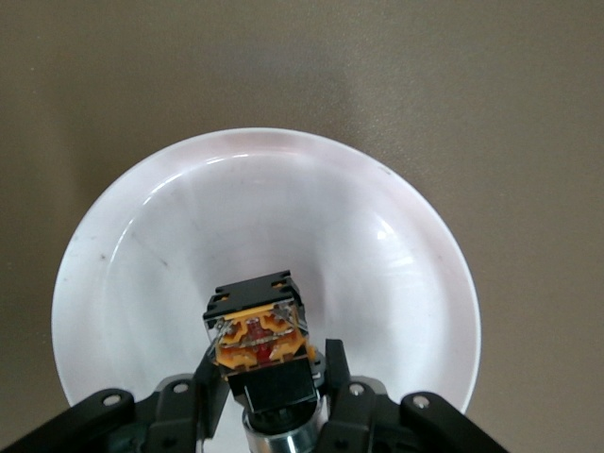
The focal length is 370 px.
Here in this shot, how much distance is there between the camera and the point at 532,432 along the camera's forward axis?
18.2 cm

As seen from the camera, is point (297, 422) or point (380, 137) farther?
point (380, 137)

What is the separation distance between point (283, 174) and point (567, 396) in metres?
0.18

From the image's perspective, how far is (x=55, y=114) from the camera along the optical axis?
0.16 metres

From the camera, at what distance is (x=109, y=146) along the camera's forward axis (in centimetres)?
16.4

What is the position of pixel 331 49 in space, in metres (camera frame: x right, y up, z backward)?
(0.012, 0.076, -0.154)

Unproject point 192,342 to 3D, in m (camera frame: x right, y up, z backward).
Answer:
(-0.054, -0.055, -0.175)

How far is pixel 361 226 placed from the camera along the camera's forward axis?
0.533 ft

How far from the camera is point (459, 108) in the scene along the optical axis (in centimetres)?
15.7

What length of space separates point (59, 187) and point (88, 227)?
3.2 centimetres

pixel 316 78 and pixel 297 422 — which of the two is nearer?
pixel 297 422

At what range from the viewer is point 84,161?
0.17 metres

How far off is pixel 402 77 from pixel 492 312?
11.6 cm

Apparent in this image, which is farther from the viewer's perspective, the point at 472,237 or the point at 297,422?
the point at 472,237

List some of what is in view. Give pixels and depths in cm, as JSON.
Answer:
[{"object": "orange switch", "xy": [260, 331], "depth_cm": 12.8}]

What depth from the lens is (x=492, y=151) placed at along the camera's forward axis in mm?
159

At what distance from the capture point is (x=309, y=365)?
13.1 cm
